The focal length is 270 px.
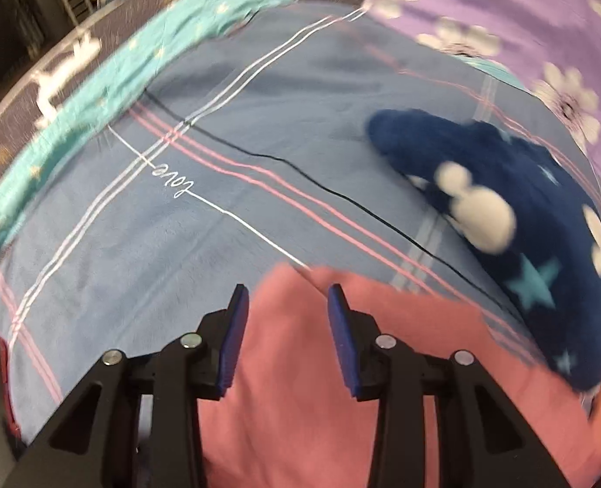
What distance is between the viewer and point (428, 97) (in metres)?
0.319

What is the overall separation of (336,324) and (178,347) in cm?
6.3

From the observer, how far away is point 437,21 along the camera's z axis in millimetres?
417

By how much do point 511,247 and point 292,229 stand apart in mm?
192

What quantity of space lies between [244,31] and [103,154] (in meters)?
0.273

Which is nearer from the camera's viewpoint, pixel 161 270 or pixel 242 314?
pixel 242 314

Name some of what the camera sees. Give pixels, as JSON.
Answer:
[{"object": "navy star-print garment", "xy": [517, 246]}]

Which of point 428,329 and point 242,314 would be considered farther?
point 428,329

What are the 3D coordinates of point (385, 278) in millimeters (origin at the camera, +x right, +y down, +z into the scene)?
(65, 27, 198)

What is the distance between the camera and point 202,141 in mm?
281

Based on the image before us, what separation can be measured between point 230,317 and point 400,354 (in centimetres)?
6.3

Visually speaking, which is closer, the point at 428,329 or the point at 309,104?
the point at 428,329

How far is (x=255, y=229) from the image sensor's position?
0.214 metres

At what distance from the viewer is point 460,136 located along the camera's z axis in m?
0.206

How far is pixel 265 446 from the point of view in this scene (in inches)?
5.66

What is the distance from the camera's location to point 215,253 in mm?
208

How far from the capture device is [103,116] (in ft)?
0.887

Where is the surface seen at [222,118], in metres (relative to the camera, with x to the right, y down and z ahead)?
(-0.096, -0.155, 0.297)
